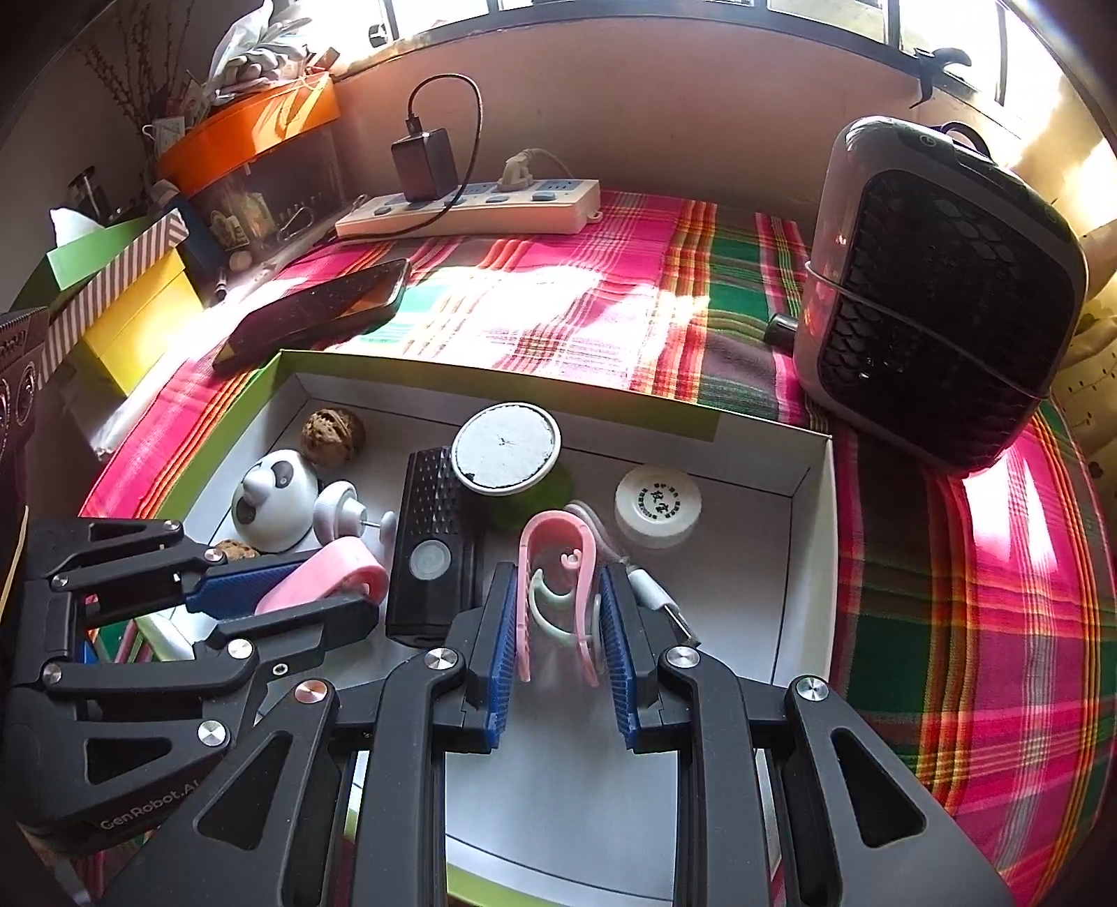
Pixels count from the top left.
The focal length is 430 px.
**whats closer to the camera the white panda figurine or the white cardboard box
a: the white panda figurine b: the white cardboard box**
b

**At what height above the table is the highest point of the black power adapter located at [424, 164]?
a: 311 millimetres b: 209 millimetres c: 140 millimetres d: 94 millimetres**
d

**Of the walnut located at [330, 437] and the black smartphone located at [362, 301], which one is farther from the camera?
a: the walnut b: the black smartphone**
b

